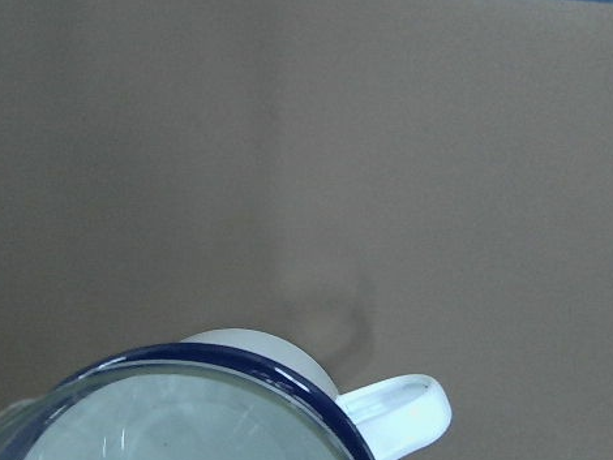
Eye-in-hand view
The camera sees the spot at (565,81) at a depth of 0.266 m.
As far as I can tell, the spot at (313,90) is 0.268 m from the camera.
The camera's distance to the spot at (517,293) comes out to 0.263 m.
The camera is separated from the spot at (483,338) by 0.262 m.
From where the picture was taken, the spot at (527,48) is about 0.267 m away.
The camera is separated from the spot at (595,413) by 0.260 m.
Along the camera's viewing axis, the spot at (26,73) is 0.270 m out.
